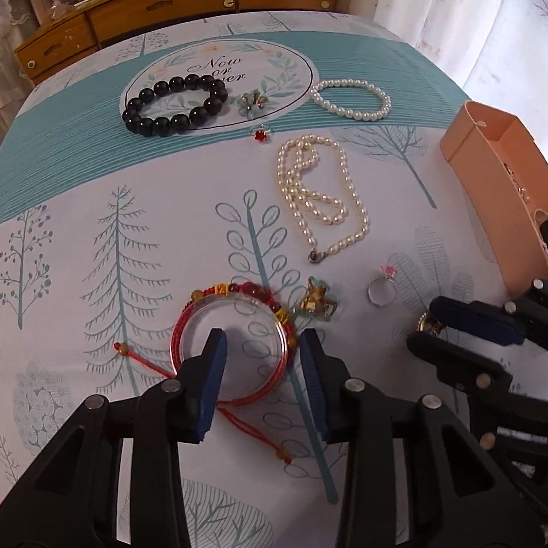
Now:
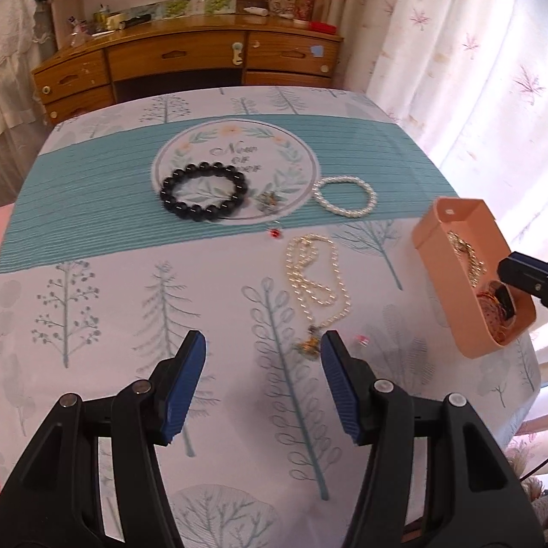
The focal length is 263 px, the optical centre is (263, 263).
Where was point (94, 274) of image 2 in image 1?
[50, 217]
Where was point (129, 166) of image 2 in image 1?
[98, 101]
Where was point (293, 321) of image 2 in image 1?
[287, 245]
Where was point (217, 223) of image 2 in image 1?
[188, 134]
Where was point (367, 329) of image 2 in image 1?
[393, 257]
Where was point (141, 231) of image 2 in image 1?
[102, 159]
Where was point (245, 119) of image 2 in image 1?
[230, 38]
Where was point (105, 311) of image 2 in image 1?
[56, 256]
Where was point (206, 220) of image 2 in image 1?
[175, 134]
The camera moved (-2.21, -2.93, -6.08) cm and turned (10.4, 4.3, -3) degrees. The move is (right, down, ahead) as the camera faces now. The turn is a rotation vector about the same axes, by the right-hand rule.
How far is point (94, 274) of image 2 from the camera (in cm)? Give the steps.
In image 1: (50, 217)
Lens distortion: too large to triangulate
Depth by eye ≈ 20.9 cm
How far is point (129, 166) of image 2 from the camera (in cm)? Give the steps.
In image 1: (98, 101)
Lens distortion: too large to triangulate
Depth by eye ≈ 28.5 cm
